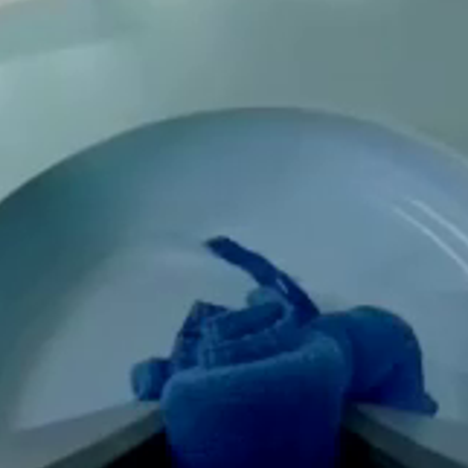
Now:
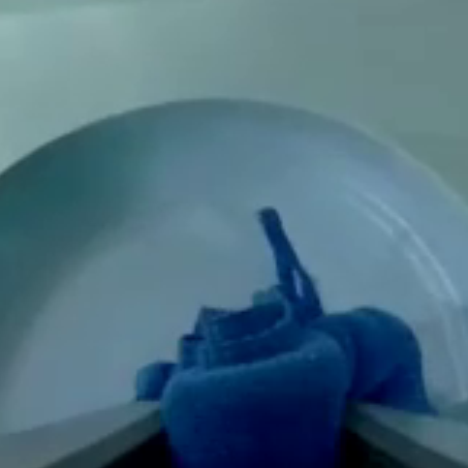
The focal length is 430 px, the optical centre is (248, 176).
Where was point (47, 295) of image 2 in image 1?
[49, 332]
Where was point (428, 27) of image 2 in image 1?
[419, 25]
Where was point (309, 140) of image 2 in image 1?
[316, 139]
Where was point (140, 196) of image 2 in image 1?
[142, 218]
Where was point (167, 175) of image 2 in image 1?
[168, 194]
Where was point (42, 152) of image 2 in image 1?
[34, 182]
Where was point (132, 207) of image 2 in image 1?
[134, 231]
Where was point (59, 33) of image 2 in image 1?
[45, 73]
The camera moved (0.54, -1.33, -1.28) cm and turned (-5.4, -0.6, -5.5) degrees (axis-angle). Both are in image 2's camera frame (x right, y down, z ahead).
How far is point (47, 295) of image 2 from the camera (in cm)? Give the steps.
Same point in image 1: (49, 332)
Lens distortion: too large to triangulate
Depth by eye ≈ 18.3 cm
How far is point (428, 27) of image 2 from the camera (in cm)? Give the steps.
Same point in image 1: (419, 25)
Lens distortion: too large to triangulate
Depth by eye ≈ 26.6 cm
